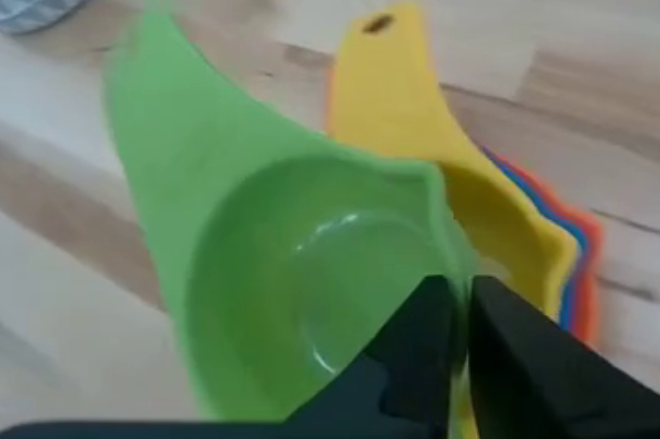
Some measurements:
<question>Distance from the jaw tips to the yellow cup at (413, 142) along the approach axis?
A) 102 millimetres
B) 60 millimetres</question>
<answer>B</answer>
